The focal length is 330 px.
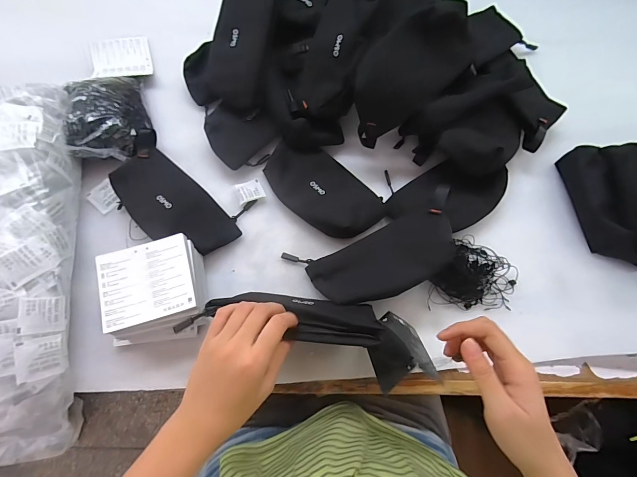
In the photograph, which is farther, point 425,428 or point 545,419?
point 425,428

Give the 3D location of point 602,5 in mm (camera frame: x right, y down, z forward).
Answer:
(630, -518, 730)

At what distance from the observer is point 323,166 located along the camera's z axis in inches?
19.13

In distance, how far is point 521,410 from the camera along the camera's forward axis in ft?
0.845

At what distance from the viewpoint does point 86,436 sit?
41.58 inches

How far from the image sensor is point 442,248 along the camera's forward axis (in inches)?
15.52

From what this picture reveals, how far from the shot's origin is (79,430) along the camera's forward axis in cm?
105.2

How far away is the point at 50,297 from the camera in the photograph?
0.374 meters

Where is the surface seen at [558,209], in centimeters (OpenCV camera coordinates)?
(35.7, -4.3, 48.8)

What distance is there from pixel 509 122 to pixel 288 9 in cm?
38.0

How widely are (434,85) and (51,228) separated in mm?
507

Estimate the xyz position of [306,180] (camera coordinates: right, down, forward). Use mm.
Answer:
(-17, -84, 475)

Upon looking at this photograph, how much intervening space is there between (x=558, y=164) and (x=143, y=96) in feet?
2.180

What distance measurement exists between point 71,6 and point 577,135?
3.967 feet

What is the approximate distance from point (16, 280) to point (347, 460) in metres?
0.401

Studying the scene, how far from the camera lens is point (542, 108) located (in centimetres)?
51.4

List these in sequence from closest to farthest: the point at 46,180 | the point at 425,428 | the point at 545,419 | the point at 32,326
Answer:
the point at 545,419 < the point at 32,326 < the point at 46,180 < the point at 425,428

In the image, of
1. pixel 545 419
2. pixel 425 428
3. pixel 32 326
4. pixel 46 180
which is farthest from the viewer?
pixel 425 428

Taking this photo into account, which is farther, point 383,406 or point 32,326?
point 383,406

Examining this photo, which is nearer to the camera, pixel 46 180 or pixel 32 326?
pixel 32 326

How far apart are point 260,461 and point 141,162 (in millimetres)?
416

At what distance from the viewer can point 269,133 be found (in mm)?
514

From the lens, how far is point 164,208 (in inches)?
17.20
